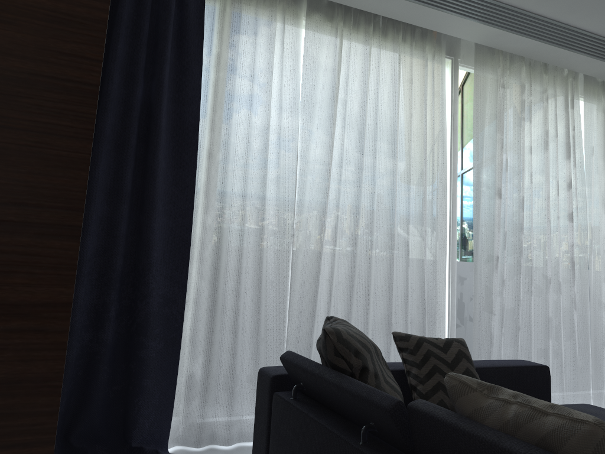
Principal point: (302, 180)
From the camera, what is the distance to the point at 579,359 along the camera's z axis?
378cm

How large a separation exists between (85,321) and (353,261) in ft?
4.89

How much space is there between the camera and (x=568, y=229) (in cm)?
384

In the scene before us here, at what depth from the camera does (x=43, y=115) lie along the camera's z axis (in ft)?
3.22

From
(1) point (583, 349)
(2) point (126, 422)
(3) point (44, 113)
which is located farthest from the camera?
(1) point (583, 349)

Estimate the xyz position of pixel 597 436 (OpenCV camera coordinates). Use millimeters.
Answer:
(571, 497, 1012)

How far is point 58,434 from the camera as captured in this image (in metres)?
2.36

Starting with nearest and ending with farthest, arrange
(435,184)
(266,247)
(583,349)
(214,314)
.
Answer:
(214,314), (266,247), (435,184), (583,349)

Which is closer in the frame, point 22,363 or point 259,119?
point 22,363

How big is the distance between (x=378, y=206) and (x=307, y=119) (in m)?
0.72

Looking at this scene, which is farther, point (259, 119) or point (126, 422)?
point (259, 119)

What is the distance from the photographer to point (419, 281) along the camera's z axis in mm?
3310

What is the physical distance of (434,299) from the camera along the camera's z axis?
3369 millimetres

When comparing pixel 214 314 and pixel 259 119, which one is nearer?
pixel 214 314

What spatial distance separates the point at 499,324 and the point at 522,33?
6.36 ft

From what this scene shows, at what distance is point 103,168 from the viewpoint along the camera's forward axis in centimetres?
253

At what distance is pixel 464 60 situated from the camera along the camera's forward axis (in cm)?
390

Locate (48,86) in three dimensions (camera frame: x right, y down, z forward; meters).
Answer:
(-0.48, -0.18, 0.99)

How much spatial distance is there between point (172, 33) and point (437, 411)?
2.25m

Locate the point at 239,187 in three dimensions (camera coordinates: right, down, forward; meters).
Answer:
(-0.35, 0.04, 2.92)

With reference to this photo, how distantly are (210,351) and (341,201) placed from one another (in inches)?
45.5

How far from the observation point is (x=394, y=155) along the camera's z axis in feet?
10.9

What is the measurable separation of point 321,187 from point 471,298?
148 cm
